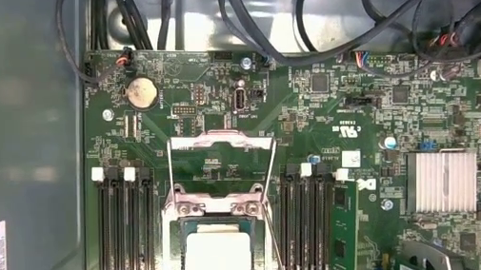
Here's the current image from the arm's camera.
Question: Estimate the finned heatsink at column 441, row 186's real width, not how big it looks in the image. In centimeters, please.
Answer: 4.8 centimeters

